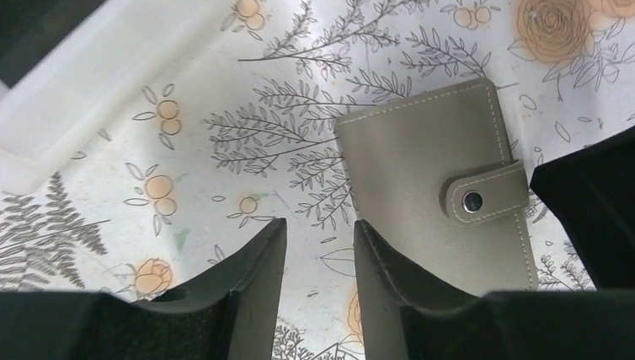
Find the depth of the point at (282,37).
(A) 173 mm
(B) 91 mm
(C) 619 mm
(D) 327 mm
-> A
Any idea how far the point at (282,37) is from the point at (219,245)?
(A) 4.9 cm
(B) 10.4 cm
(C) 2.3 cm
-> B
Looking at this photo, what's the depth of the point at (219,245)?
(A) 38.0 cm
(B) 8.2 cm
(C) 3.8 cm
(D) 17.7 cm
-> D
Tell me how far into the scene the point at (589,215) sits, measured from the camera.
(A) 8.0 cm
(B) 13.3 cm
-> B
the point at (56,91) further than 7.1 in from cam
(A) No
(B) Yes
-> A
